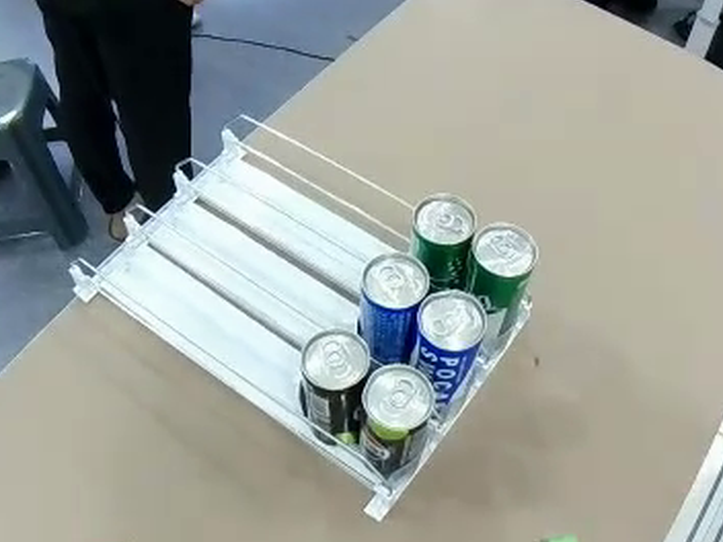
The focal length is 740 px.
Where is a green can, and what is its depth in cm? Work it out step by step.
Pixel: (442, 218)
Opposite edges: (414, 240), (471, 244)
Apparent size = sqrt((471 - 414)^2 + (244 - 240)^2) = 57 px
Real size: about 4.6 cm
Distance = focal length * real size / apparent size = 740 * 4.6 / 57 = 59.7 cm
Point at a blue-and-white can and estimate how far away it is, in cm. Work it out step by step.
Pixel: (450, 321)
Opposite edges: (418, 348), (477, 354)
Apparent size = sqrt((477 - 418)^2 + (354 - 348)^2) = 59 px
Real size: about 4.4 cm
Distance = focal length * real size / apparent size = 740 * 4.4 / 59 = 55.2 cm
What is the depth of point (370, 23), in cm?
232.6
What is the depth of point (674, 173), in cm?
79.9
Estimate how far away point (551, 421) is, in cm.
64.9
